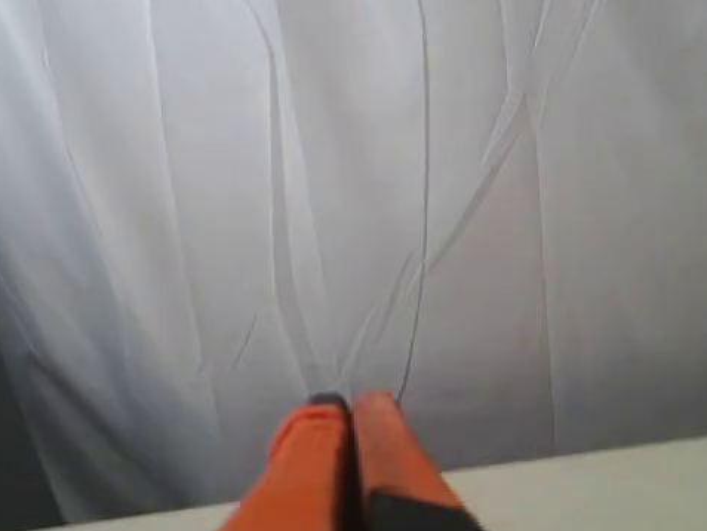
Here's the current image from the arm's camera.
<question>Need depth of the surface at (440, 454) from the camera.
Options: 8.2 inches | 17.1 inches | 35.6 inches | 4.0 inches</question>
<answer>35.6 inches</answer>
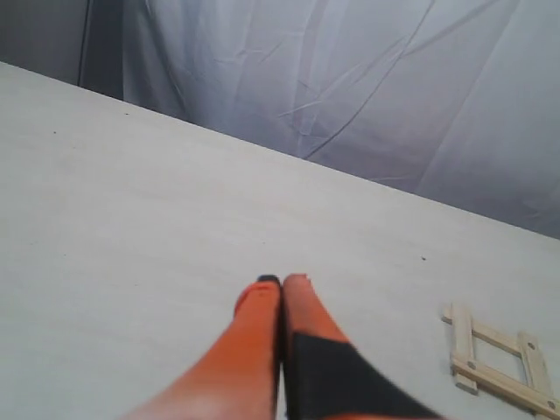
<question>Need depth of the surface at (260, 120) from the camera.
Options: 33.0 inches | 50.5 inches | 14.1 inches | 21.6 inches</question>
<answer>33.0 inches</answer>
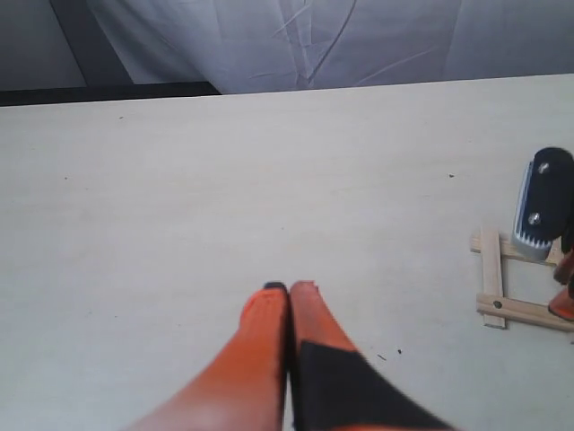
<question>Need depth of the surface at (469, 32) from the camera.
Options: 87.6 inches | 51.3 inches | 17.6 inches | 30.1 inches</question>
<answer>30.1 inches</answer>
